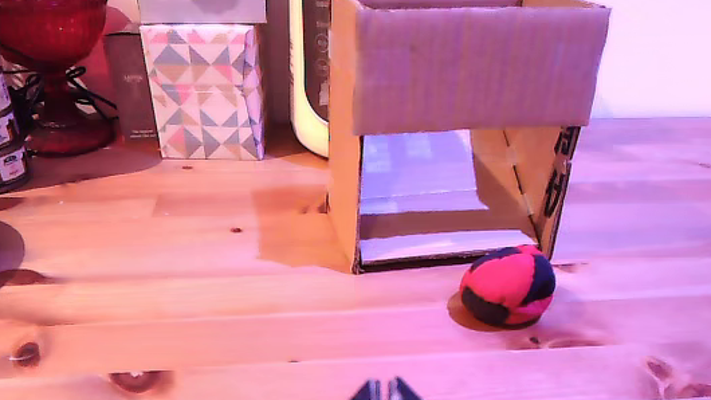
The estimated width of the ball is 0.055 m.
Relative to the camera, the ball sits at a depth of 0.353 m.
